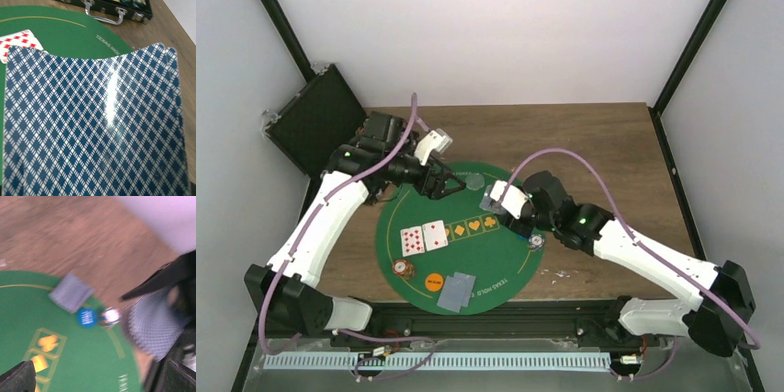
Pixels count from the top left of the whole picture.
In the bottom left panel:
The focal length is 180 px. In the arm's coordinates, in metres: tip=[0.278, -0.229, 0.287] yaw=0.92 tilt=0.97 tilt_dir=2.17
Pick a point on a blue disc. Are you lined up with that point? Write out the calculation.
Blue disc: at (86, 317)
Where the gripper would land, going straight down: (37, 388)
Offset right in the image ≈ 0.089 m
Offset up in the image ≈ 0.151 m
Image right, in the arm's axes = (cos(yaw), sin(yaw)) = (cos(0.92), sin(0.92)) = (0.606, 0.796)
Image up, in the arm's axes = (-sin(yaw), cos(yaw)) = (-0.796, 0.606)
Move = offset right × image right + offset up × image up = 0.089 × (0.606, 0.796) + 0.151 × (-0.796, 0.606) = (-0.066, 0.162) m
Target = tip + move = (0.278, -0.229) + (-0.066, 0.162) = (0.212, -0.067) m
Distance to move = √((-0.066)² + 0.162²) = 0.175 m
Lined up (within 0.02 m)? 0.175 ≥ 0.02, so no
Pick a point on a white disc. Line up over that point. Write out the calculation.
White disc: at (110, 315)
Where the gripper would land, going straight down: (37, 388)
Offset right in the image ≈ 0.137 m
Offset up in the image ≈ 0.152 m
Image right, in the arm's axes = (cos(yaw), sin(yaw)) = (cos(0.92), sin(0.92)) = (0.606, 0.796)
Image up, in the arm's axes = (-sin(yaw), cos(yaw)) = (-0.796, 0.606)
Move = offset right × image right + offset up × image up = 0.137 × (0.606, 0.796) + 0.152 × (-0.796, 0.606) = (-0.038, 0.201) m
Target = tip + move = (0.278, -0.229) + (-0.038, 0.201) = (0.240, -0.028) m
Distance to move = √((-0.038)² + 0.201²) = 0.205 m
Lined up before moving (within 0.02 m)? 0.205 ≥ 0.02, so no
